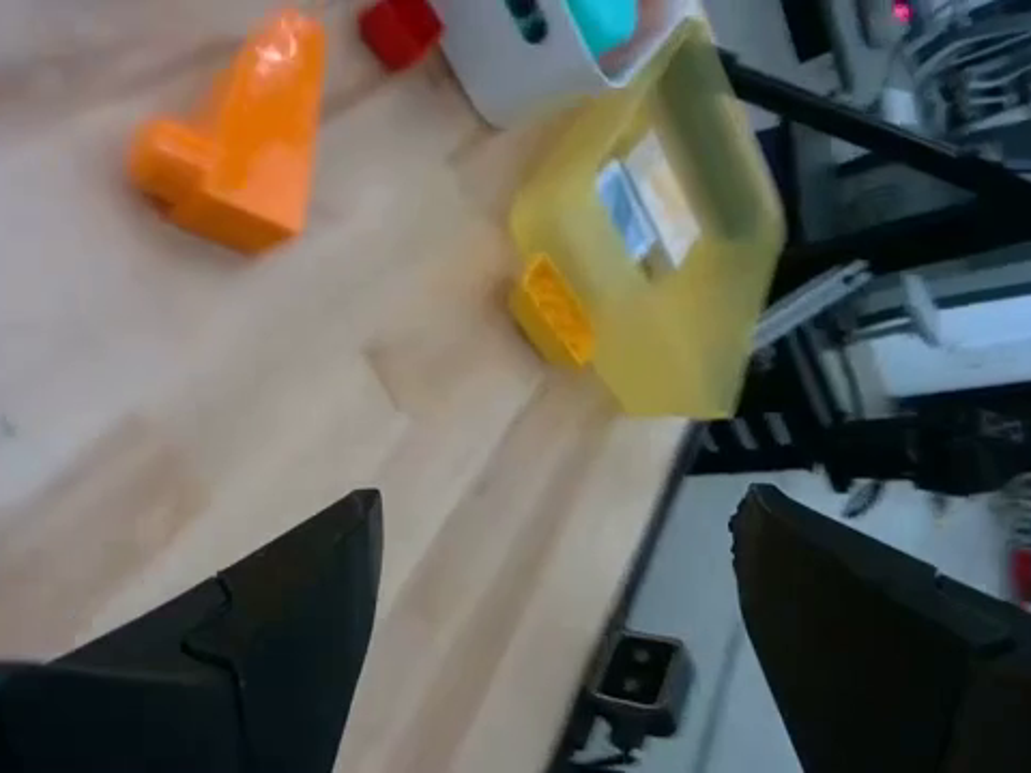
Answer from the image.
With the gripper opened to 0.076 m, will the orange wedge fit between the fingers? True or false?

True.

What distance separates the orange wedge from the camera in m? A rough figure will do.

I'd say 0.25 m.

